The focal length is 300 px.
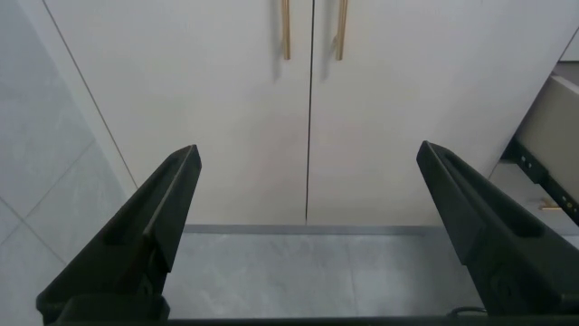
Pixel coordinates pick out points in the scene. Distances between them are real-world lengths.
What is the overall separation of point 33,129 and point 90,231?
0.217 m

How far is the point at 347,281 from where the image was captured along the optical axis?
0.744 meters

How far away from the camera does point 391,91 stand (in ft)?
1.609

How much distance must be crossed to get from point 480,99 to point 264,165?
409 mm

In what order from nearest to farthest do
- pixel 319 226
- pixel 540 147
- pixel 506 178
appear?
pixel 540 147
pixel 506 178
pixel 319 226

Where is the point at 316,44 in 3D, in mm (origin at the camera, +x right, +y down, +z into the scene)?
(44, -181, 439)

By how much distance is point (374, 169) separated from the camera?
2.013ft

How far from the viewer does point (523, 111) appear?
1.679 ft

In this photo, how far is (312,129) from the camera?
21.51 inches

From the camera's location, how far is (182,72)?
47.1 centimetres

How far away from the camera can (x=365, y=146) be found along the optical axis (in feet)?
1.871

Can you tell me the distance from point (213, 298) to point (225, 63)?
0.555 meters

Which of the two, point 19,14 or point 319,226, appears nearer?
point 19,14

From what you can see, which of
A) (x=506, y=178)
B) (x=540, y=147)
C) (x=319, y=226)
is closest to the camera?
(x=540, y=147)

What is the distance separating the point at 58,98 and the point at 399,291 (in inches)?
32.11

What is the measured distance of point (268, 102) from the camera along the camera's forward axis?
507 mm

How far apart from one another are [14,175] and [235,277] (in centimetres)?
50.6

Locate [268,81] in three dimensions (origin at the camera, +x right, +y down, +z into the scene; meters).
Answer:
(-0.030, -0.139, 0.480)

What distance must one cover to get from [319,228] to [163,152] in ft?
1.523

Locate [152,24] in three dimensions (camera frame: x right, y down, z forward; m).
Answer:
(-0.193, -0.203, 0.421)

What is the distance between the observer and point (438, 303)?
0.703 meters

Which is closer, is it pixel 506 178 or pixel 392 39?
pixel 392 39

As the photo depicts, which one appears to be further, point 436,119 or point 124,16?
point 436,119
